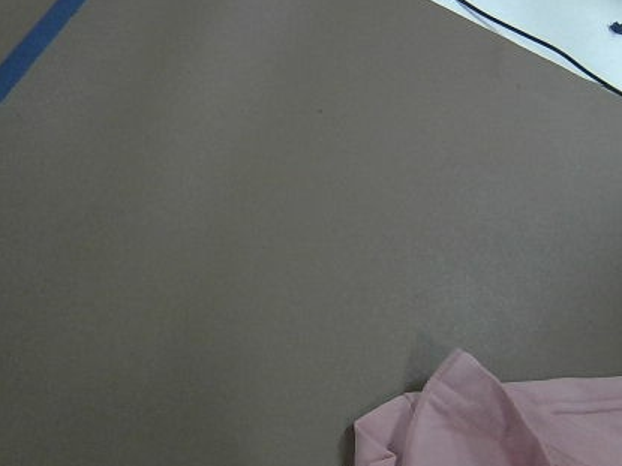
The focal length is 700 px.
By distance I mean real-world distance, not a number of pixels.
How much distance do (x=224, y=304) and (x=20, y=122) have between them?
0.354ft

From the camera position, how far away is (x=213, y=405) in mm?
241

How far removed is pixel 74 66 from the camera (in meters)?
0.30

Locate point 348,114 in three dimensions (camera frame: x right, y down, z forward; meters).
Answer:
(0.018, -0.056, 0.334)

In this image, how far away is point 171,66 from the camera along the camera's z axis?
0.31m

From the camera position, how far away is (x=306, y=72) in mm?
339

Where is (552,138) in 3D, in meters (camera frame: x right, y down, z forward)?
(0.128, -0.050, 0.373)

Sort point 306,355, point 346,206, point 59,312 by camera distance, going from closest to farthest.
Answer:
point 59,312 < point 306,355 < point 346,206

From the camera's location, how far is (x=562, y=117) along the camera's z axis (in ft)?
1.26

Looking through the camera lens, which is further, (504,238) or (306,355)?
(504,238)

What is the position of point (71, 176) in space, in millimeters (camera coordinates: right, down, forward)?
(-92, -22, 269)

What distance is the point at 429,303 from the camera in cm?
29.2

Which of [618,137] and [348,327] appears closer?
[348,327]

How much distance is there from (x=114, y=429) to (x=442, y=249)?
15.9 cm

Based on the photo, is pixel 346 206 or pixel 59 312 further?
pixel 346 206

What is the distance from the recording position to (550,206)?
1.136 feet

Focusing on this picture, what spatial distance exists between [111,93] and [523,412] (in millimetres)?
215

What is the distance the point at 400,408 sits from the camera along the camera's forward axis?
0.862 feet

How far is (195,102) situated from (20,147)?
3.00 inches

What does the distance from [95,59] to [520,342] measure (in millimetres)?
219

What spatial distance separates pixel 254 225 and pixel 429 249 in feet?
0.26

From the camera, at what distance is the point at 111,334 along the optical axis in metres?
0.24

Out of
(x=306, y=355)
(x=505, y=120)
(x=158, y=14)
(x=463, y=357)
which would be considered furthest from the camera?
(x=505, y=120)
